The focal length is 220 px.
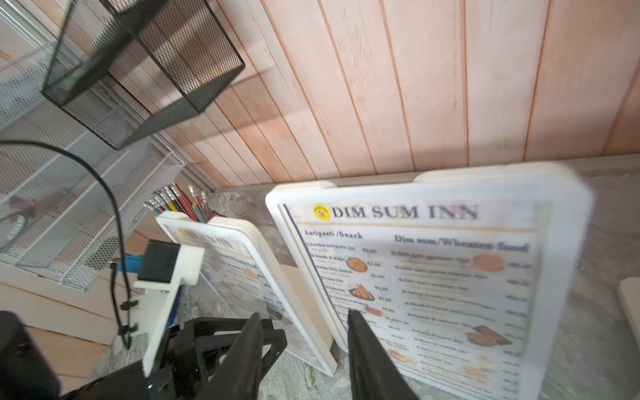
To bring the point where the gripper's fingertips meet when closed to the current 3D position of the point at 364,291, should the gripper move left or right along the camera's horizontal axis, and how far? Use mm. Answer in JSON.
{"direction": "right", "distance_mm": 46}

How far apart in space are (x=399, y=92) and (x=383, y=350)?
33.0cm

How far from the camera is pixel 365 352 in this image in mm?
70

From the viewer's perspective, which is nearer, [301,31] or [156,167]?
[301,31]

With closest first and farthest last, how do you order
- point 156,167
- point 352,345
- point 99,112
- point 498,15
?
point 352,345, point 498,15, point 99,112, point 156,167

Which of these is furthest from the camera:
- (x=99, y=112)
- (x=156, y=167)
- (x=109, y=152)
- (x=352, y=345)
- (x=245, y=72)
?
(x=156, y=167)

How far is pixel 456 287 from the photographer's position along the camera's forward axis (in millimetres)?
141

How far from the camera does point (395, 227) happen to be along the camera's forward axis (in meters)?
0.134

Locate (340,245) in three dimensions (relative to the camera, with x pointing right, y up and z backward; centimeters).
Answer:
(2.4, -3.3, -16.4)

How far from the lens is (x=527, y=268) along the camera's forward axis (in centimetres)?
11.6

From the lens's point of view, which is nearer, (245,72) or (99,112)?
(245,72)

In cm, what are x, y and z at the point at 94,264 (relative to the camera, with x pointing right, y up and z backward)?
(-44.8, -13.3, -47.1)

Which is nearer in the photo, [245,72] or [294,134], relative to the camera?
[245,72]

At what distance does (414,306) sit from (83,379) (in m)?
0.742

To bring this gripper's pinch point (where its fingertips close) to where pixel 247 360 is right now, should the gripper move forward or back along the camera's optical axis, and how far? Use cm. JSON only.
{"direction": "back", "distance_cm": 2.6}

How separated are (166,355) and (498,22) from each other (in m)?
0.421

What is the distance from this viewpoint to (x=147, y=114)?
509mm

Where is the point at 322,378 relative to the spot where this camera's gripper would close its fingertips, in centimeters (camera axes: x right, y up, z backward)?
(1.8, -15.6, -17.8)

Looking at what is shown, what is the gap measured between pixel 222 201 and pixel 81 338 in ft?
1.381

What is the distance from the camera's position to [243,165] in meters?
0.610

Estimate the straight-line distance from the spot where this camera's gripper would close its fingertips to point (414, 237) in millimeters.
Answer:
79

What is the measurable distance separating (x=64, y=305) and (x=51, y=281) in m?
0.058

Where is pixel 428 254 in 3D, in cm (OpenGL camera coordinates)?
(7.4, -3.2, -13.5)

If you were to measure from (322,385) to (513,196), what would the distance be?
0.281 metres

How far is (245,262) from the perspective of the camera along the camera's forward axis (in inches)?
7.48

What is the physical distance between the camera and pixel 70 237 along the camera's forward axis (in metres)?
0.456

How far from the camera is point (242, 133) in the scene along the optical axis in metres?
0.516
